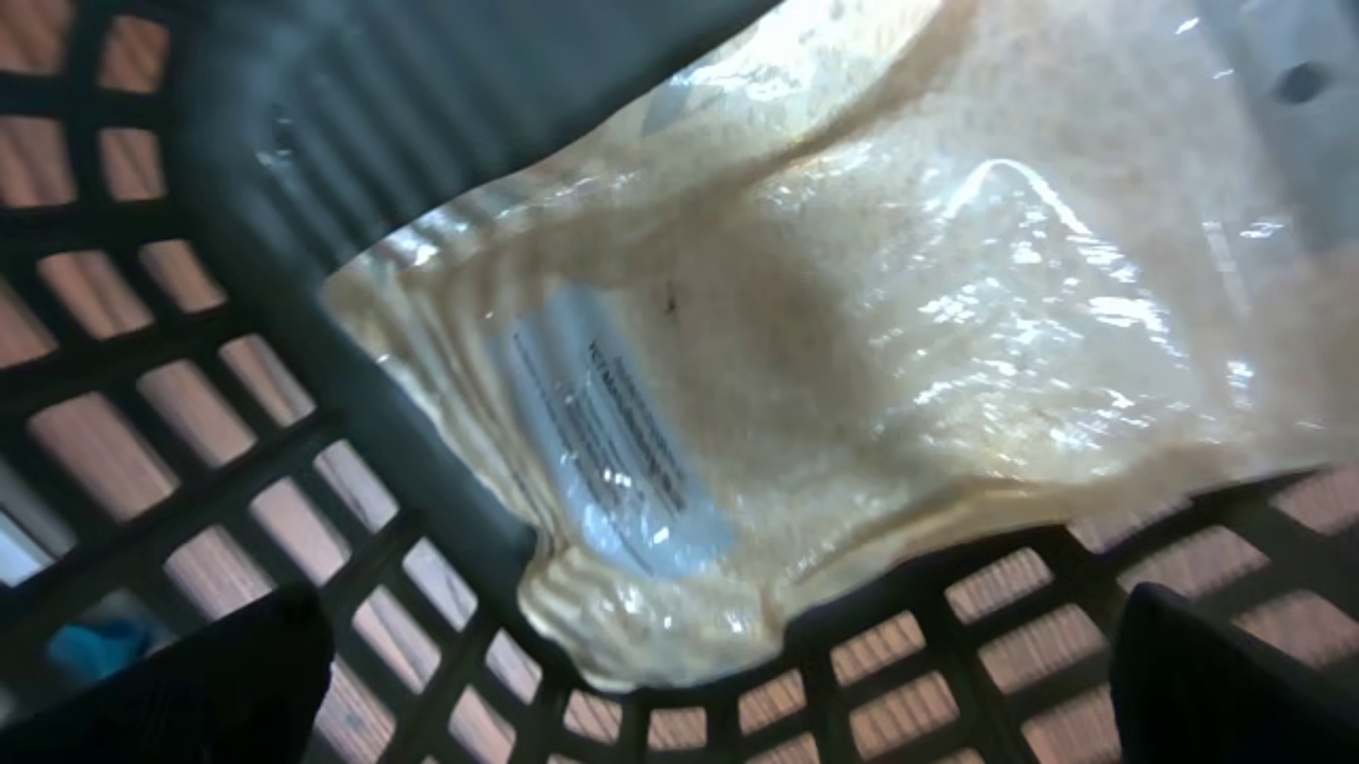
<question>In comparison with the white label, is the basket at pixel [332, 113] positioned left or right in the photo?</question>
<answer>left</answer>
<question>Toward the basket at pixel [332, 113] in the image: is the white label moved up or down?</question>
<answer>up</answer>
<question>Is the white label narrow enough for the jaws at an opening of 20 millimetres? Write 1 for yes and 0 for no.</question>
<answer>0</answer>
